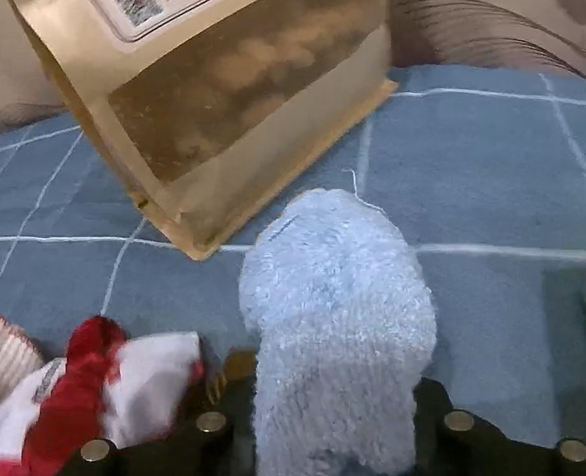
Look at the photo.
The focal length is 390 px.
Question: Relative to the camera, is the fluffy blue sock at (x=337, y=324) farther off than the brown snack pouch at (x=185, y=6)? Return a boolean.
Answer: false

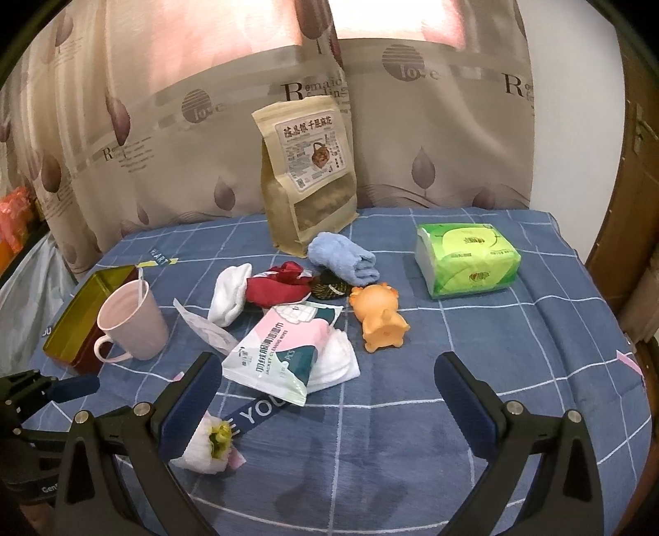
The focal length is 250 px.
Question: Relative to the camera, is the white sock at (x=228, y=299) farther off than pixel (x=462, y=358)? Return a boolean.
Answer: true

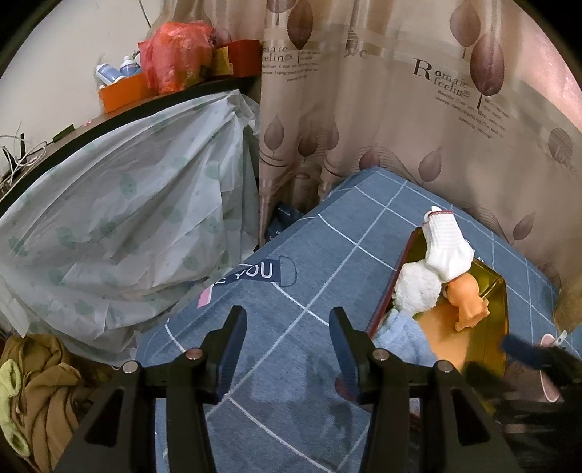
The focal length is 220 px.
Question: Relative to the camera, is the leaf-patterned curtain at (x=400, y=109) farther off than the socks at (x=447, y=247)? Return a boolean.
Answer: true

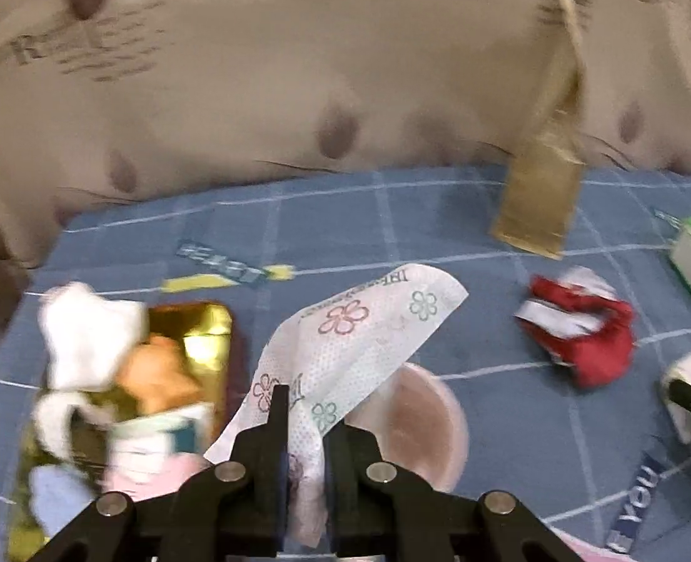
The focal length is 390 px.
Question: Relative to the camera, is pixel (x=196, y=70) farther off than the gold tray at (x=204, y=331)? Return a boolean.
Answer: true

